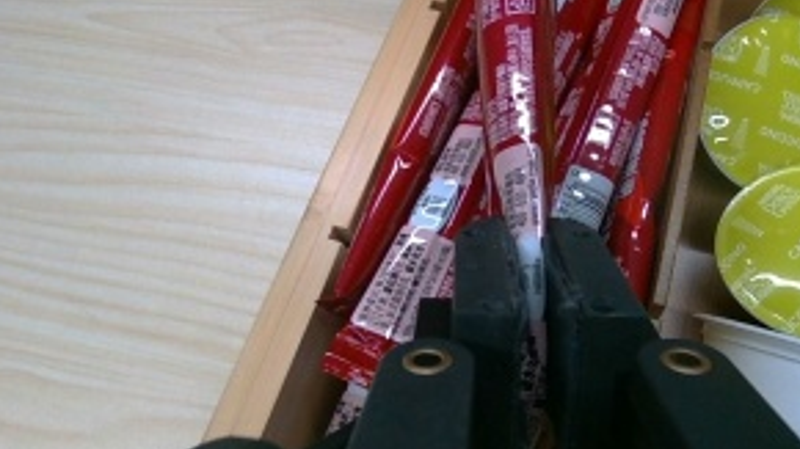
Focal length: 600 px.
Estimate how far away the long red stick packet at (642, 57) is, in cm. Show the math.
Real size ≈ 1.2 cm
Edges: (615, 47), (661, 65)
Size in pixels = √((661 - 615)² + (65 - 47)²) = 49 px
Depth = focal length × real size / size in pixels = 600 × 1.2 / 49 = 14.7 cm
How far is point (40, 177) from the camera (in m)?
0.251
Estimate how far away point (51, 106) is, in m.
0.268
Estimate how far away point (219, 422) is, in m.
0.122
